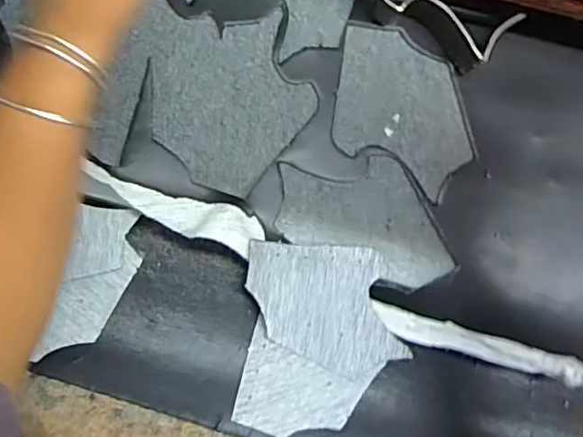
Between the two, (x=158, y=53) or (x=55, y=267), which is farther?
(x=158, y=53)

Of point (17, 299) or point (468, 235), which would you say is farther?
point (468, 235)

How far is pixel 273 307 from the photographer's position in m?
0.446

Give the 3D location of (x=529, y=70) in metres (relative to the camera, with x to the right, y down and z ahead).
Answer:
(0.179, -0.115, 0.475)

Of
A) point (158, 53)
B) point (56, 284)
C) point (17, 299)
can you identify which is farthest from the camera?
point (158, 53)

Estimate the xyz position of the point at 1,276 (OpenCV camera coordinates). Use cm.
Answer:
(-15.0, 3.0, 27.4)

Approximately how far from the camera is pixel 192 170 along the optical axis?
16.75 inches

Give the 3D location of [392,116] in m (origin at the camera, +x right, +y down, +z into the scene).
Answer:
(0.075, -0.079, 0.459)

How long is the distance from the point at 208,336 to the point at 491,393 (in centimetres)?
23.0

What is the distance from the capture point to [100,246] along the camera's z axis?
16.65 inches

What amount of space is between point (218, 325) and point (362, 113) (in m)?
0.201

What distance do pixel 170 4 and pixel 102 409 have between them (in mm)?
316

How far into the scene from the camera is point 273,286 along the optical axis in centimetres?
44.0

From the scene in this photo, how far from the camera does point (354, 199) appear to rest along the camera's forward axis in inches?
17.66

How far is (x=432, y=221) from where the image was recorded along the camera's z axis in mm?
459

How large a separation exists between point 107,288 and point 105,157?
0.342ft

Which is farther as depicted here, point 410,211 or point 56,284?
point 410,211

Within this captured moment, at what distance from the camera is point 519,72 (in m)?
0.473

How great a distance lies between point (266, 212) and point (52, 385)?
209 mm

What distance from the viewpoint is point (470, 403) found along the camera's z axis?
483mm

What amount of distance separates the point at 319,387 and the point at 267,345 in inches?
1.99

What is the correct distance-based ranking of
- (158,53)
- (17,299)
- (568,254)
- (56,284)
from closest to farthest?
(17,299) < (56,284) < (158,53) < (568,254)

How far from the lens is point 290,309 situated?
44.6 cm
